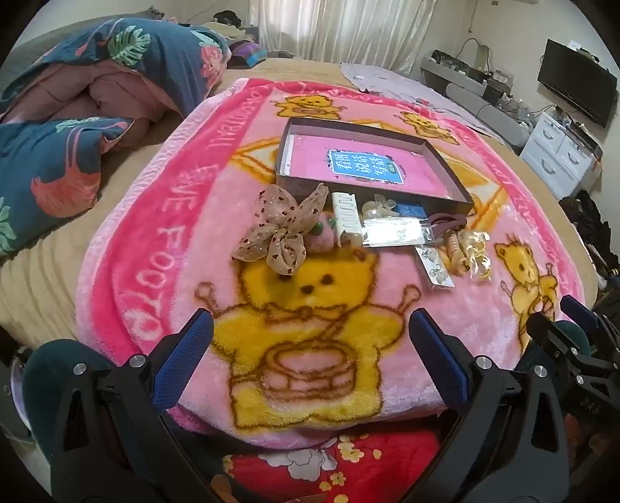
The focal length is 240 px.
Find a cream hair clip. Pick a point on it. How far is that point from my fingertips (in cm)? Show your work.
Where the fingertips would meet: at (308, 308), depth: about 13.1 cm
Cream hair clip: at (347, 219), depth: about 24.9 cm
Forward = object depth - fingertip depth = 24.9 - 13.1 = 11.8 cm
Right of the fingertips: about 4.1 cm
Down from the fingertips: about -6.4 cm
Distance = sqrt(forward^2 + right^2 + down^2) = sqrt(11.8^2 + 4.1^2 + (-6.4)^2) = 14.0 cm
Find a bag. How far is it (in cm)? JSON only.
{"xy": [479, 254], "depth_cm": 26.2}
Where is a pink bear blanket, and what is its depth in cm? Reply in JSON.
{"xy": [388, 294], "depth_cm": 22.7}
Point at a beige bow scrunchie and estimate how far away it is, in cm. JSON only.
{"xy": [279, 228], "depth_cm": 22.9}
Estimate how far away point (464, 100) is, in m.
1.626
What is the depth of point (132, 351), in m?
0.159
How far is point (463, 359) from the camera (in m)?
0.065
